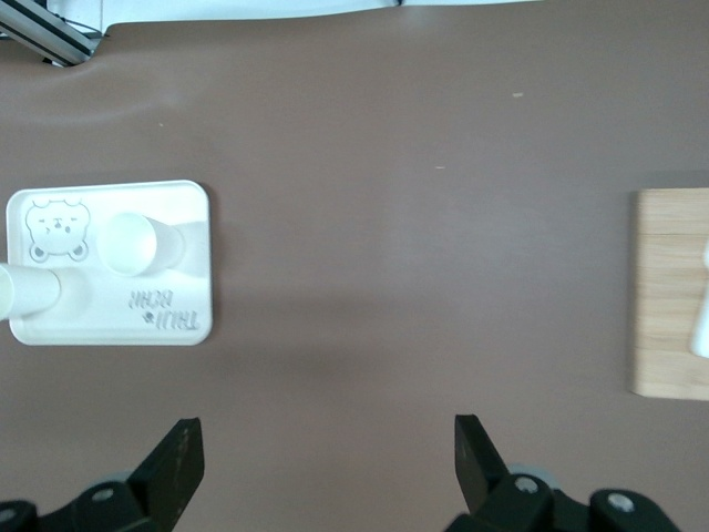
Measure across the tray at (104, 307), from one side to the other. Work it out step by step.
Actual span: about 22.1 cm
Edge pixels: (106, 185), (111, 343)
Span in pixels = sqrt((111 - 106)^2 + (343 - 185)^2) = 158 px
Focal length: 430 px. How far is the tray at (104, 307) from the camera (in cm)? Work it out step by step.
Distance = focal length * actual span / span in pixels = 430 * 22.1 / 158 = 60.1 cm
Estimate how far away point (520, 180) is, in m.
0.519
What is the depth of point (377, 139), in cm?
54.3
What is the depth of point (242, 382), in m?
0.571
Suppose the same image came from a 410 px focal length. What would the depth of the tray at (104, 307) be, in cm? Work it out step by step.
Distance = focal length * actual span / span in pixels = 410 * 22.1 / 158 = 57.3 cm
